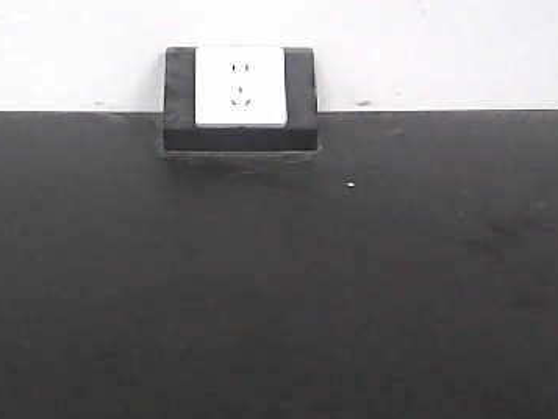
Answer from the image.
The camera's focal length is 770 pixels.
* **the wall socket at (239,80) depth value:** 73.6 centimetres.
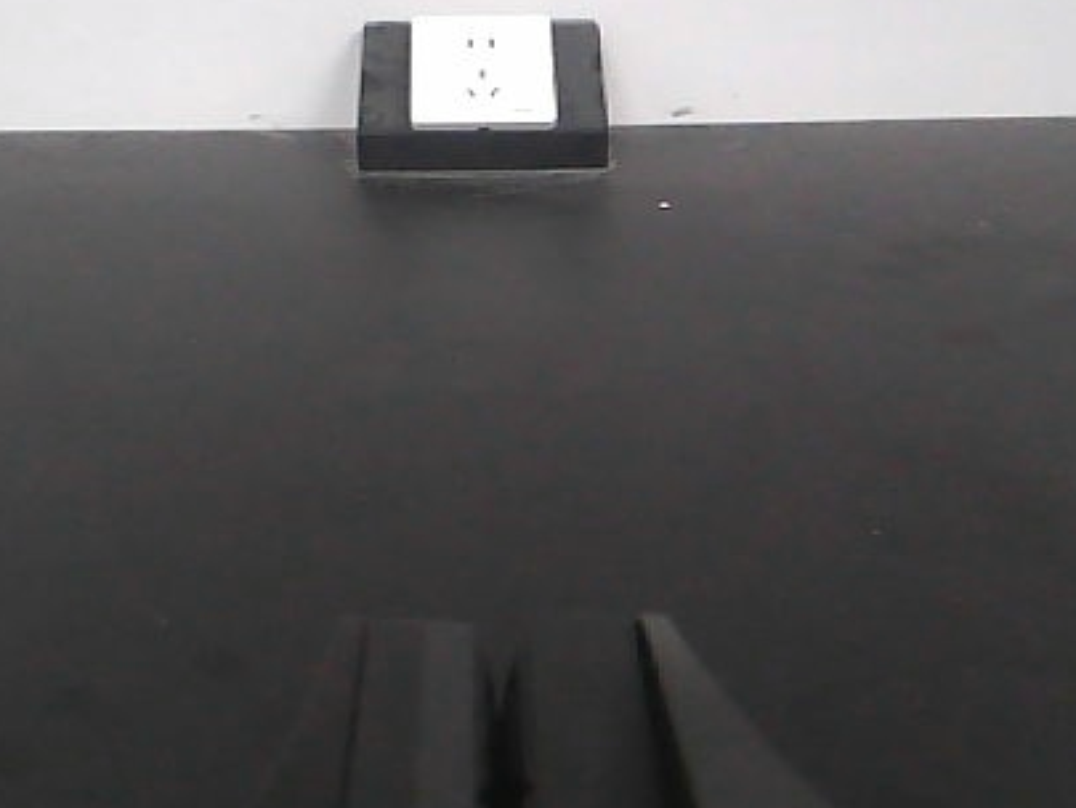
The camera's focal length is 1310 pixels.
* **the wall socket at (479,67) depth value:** 78.1 centimetres.
